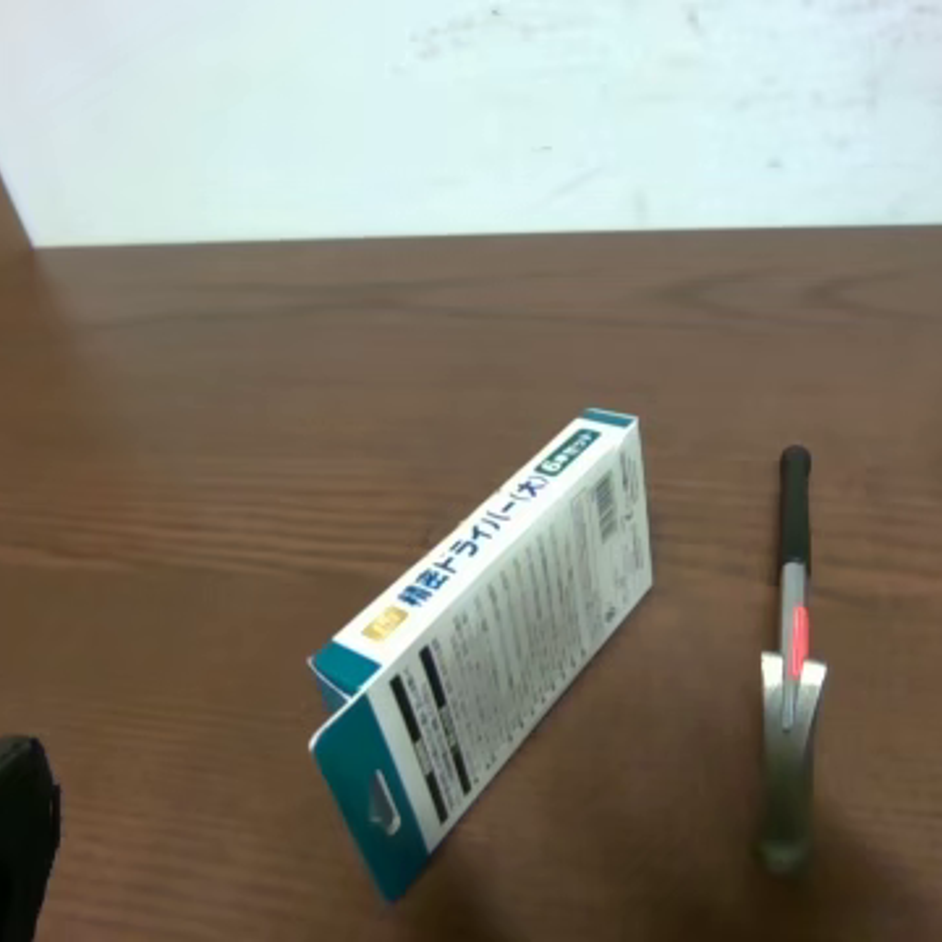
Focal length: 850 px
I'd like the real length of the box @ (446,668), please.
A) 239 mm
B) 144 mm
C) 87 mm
B

